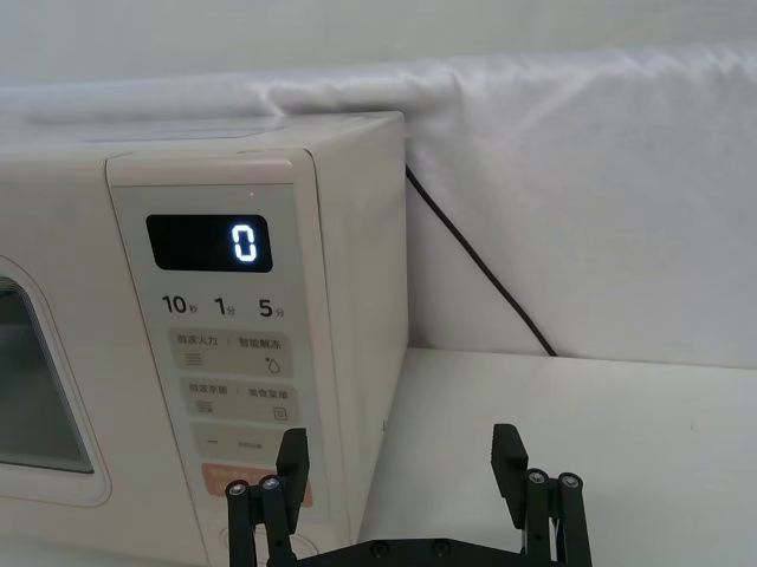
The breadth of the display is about 2.3 centimeters.
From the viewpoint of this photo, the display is 18.6 centimeters away.
